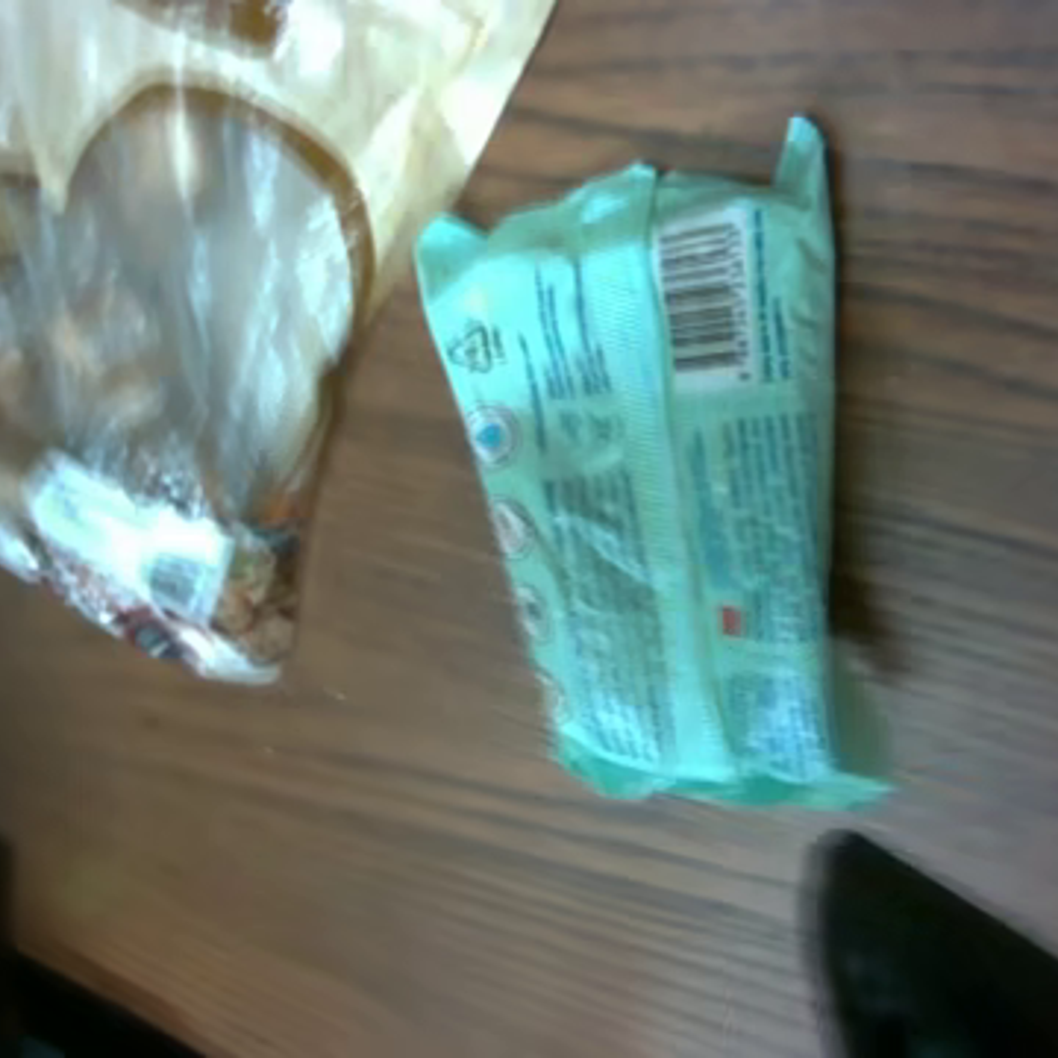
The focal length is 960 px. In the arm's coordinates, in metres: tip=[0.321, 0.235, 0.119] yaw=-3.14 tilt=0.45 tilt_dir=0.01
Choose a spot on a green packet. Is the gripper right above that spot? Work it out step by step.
Green packet: at (633, 307)
Going straight down, the gripper lands at: (672, 510)
Error right in the picture ≈ -0.012 m
Error up in the picture ≈ 0.035 m
Picture right, in the arm's axes = (cos(yaw), sin(yaw)) = (cos(-3.14), sin(-3.14)) = (-1.000, -0.002)
Picture up, in the arm's axes = (-sin(yaw), cos(yaw)) = (0.002, -1.000)
Move = error right × picture right + error up × picture up = -0.012 × (-1.000, -0.002) + 0.035 × (0.002, -1.000) = (0.012, -0.035) m
Goal = tip + move = (0.321, 0.235) + (0.012, -0.035) = (0.333, 0.200) m
Distance to move = √(0.012² + (-0.035)²) = 0.037 m
Lined up (within 0.02 m)? 0.037 ≥ 0.02, so no
